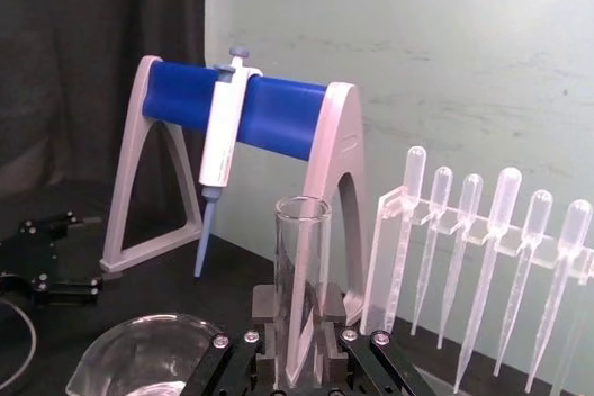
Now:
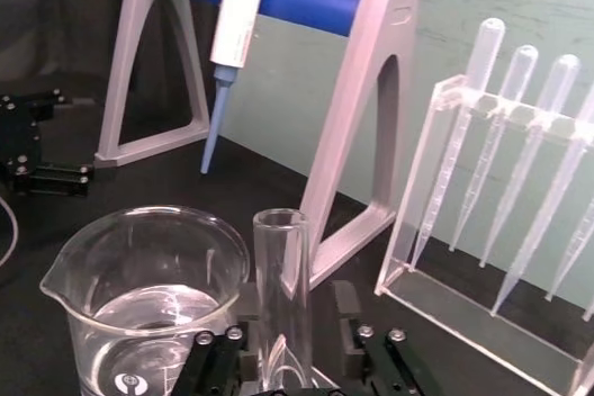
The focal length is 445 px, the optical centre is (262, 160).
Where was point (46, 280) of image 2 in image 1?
[70, 384]
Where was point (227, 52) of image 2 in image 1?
[213, 174]
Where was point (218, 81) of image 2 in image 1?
[206, 198]
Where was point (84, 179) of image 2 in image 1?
[95, 290]
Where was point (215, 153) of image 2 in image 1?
[206, 256]
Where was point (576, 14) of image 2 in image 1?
[512, 112]
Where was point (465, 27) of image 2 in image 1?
[423, 125]
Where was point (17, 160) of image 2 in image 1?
[39, 278]
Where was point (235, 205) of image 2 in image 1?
[228, 302]
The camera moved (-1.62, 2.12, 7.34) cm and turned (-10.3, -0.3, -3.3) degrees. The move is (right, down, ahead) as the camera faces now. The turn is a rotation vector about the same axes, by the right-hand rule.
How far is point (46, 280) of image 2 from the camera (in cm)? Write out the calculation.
Match in image 1: (70, 384)
Lens distortion: small
Corrected for the turn = (70, 384) rotated by (10.3, 0.3, 3.3) degrees = (76, 281)
Shift in x = 76 - 46 = 30 px
Pixels from centre = 76 - 262 = -186 px
Depth = (focal length * move right - pixels from centre * move ahead) / shift = (445 * (-1.62) - (-186) * 7.34) / 30 = (-720.9 - (-1365.24)) / 30 = 644.34 / 30 = 21.5 cm
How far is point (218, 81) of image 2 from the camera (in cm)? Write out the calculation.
Match in image 1: (206, 198)
Lens distortion: small
Corrected for the turn = (206, 198) rotated by (10.3, 0.3, 3.3) degrees = (209, 115)
Shift in y = 115 - 81 = 34 px
Pixels from centre = 115 - 160 = -45 px
Depth = (focal length * move down - pixels from centre * move ahead) / shift = (445 * 2.12 - (-45) * 7.34) / 34 = (943.4 - (-330.3)) / 34 = 1273.7 / 34 = 37.5 cm
